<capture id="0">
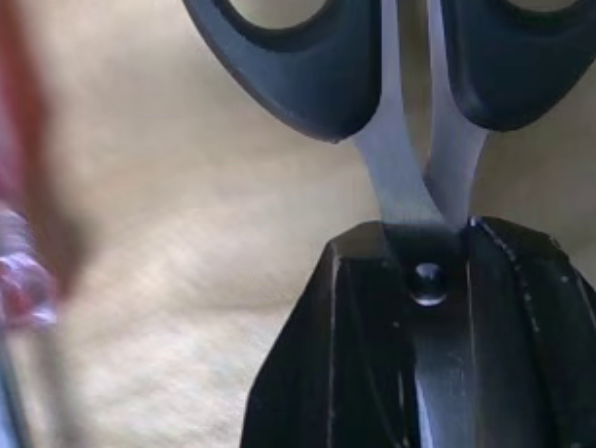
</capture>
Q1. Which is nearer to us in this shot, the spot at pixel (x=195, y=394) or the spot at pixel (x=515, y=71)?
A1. spot at pixel (x=515, y=71)

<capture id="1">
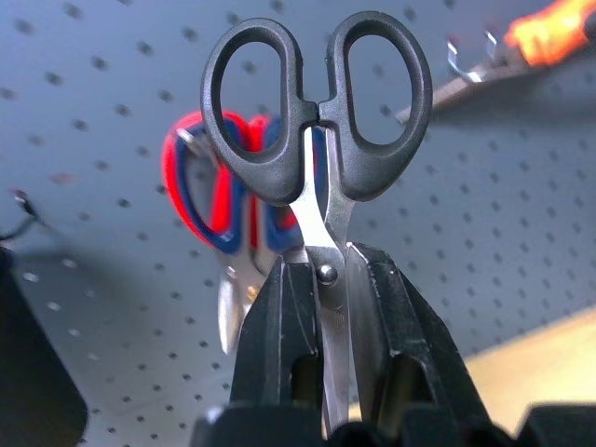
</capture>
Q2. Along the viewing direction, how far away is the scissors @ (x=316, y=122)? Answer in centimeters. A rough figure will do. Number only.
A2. 10

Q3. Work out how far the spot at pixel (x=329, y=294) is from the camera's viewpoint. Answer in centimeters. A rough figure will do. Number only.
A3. 10

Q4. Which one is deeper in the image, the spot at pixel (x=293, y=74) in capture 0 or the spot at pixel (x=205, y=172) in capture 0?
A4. spot at pixel (x=205, y=172) in capture 0

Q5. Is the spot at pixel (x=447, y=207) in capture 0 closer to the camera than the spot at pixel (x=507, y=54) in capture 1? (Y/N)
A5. Y

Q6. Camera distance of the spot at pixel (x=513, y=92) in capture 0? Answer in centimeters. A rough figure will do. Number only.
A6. 9

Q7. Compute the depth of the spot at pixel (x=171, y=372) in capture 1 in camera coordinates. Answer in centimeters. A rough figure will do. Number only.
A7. 28

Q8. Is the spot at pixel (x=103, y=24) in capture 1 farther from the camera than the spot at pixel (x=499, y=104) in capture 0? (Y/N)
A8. Y

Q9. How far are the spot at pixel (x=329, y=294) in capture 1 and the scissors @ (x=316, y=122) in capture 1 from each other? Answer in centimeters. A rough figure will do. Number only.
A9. 5

